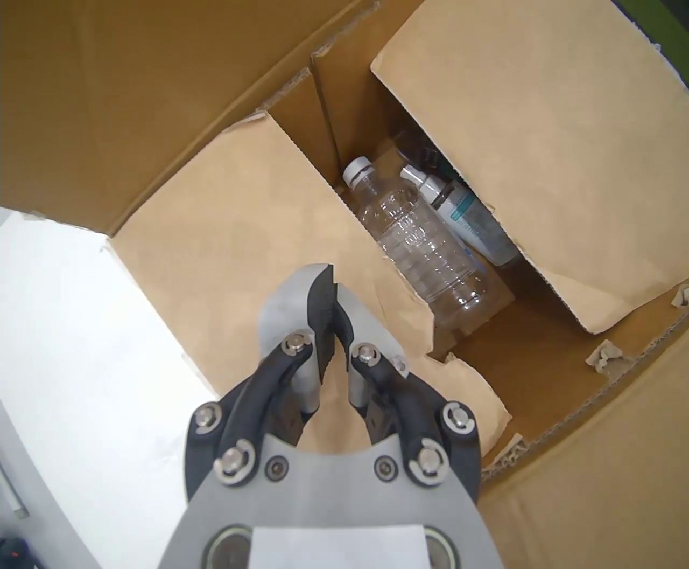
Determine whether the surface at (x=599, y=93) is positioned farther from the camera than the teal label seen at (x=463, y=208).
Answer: No.
